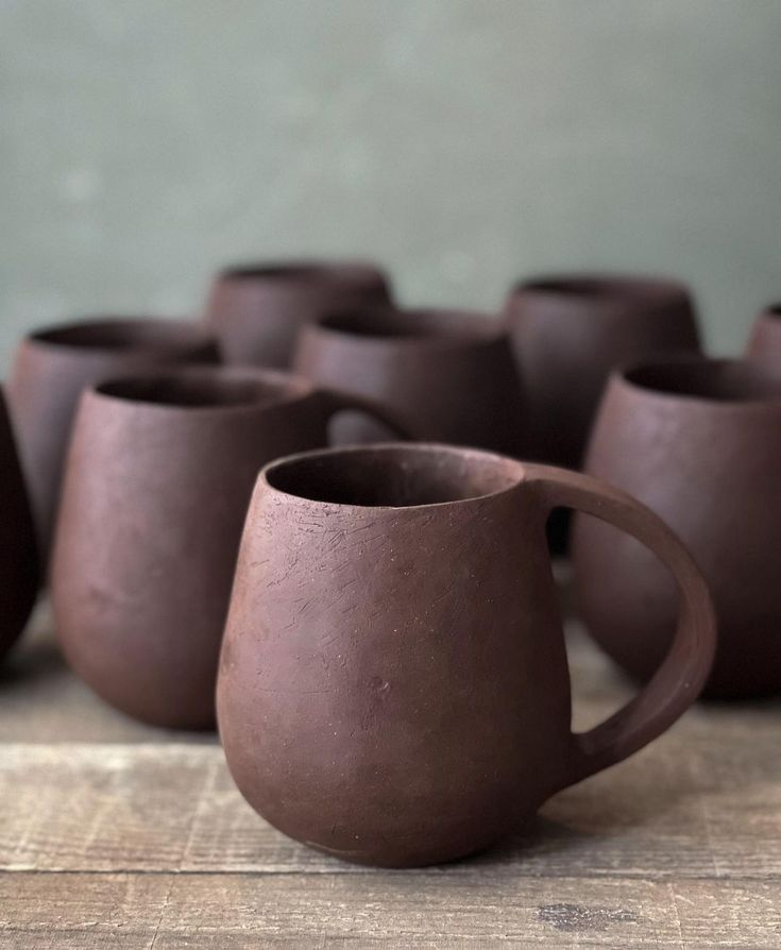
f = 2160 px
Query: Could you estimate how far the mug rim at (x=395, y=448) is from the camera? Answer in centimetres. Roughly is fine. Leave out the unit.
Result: 57
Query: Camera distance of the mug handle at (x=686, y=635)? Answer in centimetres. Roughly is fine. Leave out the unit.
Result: 57
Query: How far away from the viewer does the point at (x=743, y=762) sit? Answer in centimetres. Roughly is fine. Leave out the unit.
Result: 61
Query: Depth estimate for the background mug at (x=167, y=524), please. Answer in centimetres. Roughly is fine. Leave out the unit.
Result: 62
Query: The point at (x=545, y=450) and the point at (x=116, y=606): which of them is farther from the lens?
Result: point at (x=545, y=450)
